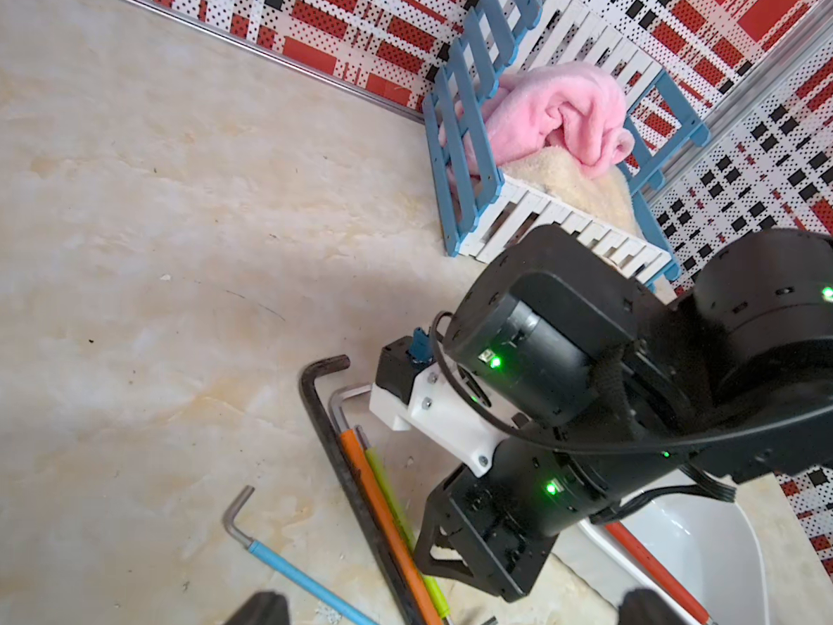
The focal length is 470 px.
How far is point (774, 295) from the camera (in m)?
0.177
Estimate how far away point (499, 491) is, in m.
0.265
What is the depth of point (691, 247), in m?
0.913
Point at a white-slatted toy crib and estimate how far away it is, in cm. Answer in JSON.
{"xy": [529, 25], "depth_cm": 48.3}
